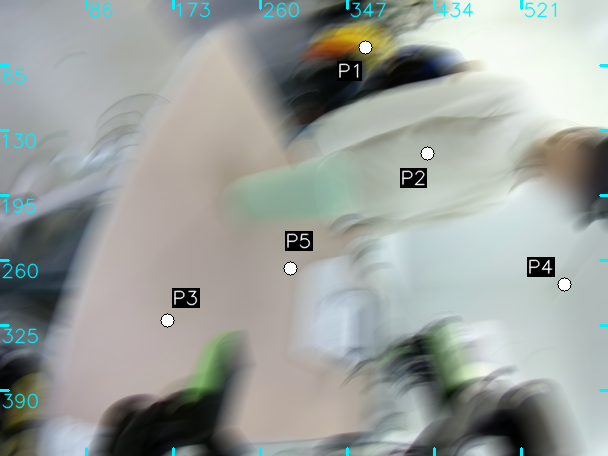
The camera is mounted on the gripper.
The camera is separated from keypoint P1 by 102.4 inches.
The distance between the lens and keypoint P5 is 26.2 inches.
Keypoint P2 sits 32.5 inches from the camera.
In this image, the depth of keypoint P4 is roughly 106.9 inches.
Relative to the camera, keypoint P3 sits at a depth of 14.3 inches.
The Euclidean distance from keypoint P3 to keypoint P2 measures 28.8 inches.
